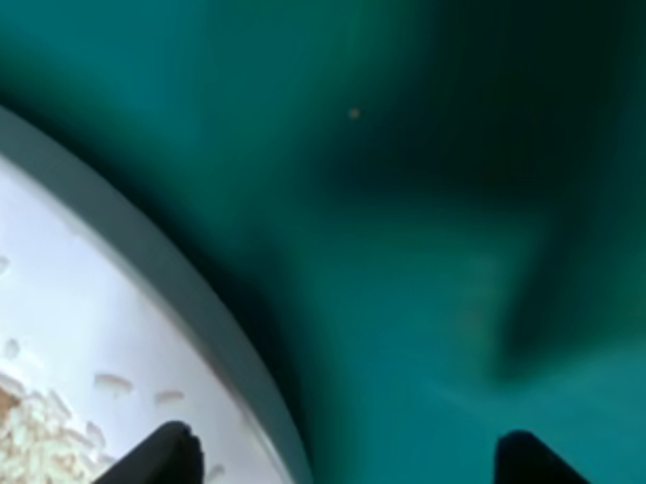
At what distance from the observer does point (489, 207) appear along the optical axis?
9.3 centimetres

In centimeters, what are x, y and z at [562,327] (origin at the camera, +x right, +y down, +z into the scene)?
(3.5, 1.3, 10.0)

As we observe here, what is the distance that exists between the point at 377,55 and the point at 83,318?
0.063 m

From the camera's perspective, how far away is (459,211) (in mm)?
95

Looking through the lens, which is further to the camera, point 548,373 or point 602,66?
point 548,373

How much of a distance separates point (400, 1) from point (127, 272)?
5.5 centimetres

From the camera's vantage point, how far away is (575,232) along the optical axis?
0.092 m

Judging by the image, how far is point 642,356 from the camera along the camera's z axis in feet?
0.323

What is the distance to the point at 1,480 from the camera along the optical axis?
136 millimetres

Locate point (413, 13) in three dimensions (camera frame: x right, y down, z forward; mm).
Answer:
(11, -29, 84)

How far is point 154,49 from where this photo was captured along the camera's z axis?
95 mm

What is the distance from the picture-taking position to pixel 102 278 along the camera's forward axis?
106 millimetres

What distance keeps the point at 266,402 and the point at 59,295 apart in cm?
3.7

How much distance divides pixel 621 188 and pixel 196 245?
6.3 centimetres

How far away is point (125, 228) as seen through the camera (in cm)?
10.6

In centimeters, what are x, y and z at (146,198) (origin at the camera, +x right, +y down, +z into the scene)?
(-2.7, -0.7, 10.8)

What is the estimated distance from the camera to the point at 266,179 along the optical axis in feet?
0.329

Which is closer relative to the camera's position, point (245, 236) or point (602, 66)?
point (602, 66)

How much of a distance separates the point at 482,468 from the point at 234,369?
0.045 metres

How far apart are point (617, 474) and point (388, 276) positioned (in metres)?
0.050

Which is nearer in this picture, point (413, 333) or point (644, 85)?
point (644, 85)
